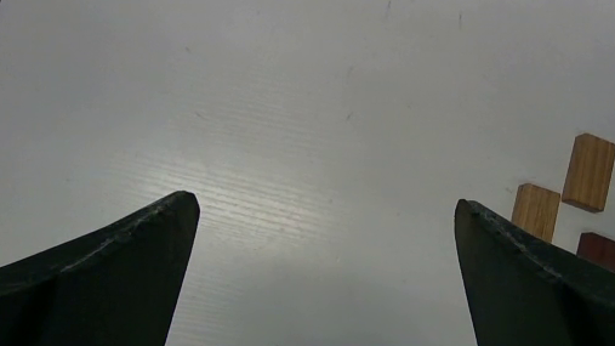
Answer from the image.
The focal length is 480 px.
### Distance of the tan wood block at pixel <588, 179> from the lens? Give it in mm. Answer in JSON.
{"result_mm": 384}

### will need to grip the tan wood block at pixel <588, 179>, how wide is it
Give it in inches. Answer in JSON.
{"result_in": 1.4}

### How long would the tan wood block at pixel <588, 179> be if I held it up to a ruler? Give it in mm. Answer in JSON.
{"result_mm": 61}

